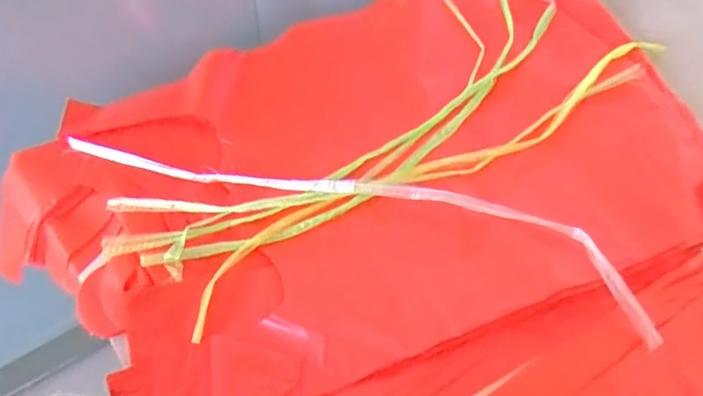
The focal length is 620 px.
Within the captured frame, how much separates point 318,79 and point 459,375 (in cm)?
29.1

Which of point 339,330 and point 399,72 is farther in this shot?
point 399,72

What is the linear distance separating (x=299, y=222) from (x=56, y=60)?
0.38 meters

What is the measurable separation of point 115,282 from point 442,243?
9.71 inches

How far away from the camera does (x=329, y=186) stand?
1.661 ft

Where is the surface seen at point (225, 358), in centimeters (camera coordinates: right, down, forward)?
(-8.6, 11.0, 42.4)

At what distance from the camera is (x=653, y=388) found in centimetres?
44.8

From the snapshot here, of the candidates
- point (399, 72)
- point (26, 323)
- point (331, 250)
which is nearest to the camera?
point (331, 250)

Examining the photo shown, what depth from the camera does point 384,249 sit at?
47.6cm

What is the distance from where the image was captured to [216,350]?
0.43 meters

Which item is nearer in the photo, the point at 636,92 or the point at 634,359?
the point at 634,359

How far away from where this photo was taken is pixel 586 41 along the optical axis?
0.63 meters

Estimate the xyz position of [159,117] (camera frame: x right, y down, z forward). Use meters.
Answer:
(-0.173, -0.073, 0.559)

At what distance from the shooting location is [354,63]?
0.59 meters

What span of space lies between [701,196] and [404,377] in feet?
0.99

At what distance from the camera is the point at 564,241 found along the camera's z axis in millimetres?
483

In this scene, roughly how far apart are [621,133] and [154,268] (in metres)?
0.41

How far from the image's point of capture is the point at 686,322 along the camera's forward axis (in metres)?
0.47

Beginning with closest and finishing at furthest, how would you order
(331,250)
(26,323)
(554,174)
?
(331,250)
(554,174)
(26,323)

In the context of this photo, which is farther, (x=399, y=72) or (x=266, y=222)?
(x=399, y=72)

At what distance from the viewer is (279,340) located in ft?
1.43

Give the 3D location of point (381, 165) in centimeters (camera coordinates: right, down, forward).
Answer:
(2.5, -2.7, 51.6)

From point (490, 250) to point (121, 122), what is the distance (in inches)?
13.45
